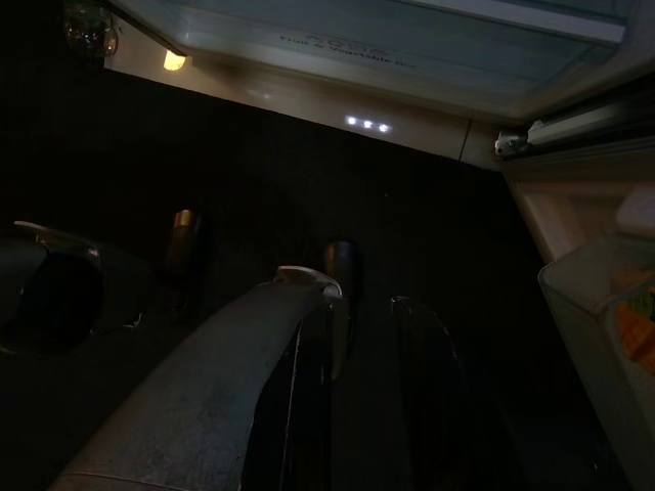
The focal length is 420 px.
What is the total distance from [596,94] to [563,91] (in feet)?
0.16

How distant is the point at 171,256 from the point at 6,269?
37.2 centimetres

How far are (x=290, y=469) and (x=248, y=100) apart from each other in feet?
2.17

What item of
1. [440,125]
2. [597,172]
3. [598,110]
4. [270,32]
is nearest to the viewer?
[597,172]

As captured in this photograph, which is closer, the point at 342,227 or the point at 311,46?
the point at 311,46

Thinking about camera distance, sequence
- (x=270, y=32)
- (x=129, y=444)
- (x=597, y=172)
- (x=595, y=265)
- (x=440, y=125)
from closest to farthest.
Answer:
(x=129, y=444)
(x=595, y=265)
(x=597, y=172)
(x=270, y=32)
(x=440, y=125)

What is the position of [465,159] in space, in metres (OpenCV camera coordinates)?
(0.211, -0.124, 0.636)

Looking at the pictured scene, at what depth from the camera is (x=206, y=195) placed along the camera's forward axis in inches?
26.90

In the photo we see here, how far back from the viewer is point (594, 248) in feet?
0.95

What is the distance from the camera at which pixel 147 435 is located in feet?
0.40

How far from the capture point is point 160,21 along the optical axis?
51.2 centimetres

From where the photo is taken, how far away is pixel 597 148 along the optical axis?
0.32 metres

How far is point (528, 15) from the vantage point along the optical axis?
0.29 m

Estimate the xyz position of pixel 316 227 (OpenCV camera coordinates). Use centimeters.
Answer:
(-1.9, -1.9, 67.0)

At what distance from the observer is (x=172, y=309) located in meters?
0.70

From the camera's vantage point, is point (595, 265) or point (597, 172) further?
point (597, 172)

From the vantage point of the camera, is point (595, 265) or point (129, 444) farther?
point (595, 265)

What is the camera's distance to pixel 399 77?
52.1 cm

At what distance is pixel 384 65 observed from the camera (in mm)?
503

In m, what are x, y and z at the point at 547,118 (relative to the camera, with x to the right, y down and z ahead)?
(0.259, -0.143, 0.486)

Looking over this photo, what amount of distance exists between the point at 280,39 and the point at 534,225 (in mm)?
396

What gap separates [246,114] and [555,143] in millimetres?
449

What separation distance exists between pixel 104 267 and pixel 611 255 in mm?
410
